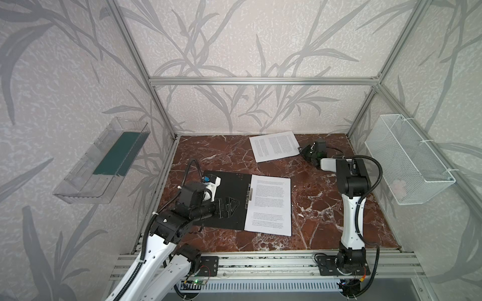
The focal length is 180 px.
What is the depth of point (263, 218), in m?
0.881
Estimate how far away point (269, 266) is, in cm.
76.8
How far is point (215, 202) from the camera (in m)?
0.628
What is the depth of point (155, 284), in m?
0.530
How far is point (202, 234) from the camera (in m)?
0.840
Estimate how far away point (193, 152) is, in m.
1.146
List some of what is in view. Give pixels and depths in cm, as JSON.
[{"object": "green circuit board", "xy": [196, 284], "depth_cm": 71.5}, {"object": "aluminium base rail", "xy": [298, 265], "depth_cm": 76.8}, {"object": "aluminium cage frame", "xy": [206, 257], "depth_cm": 76.8}]
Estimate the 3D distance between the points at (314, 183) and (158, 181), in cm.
88.9
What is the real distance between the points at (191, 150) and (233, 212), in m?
0.645
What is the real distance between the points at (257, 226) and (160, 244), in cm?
48.0
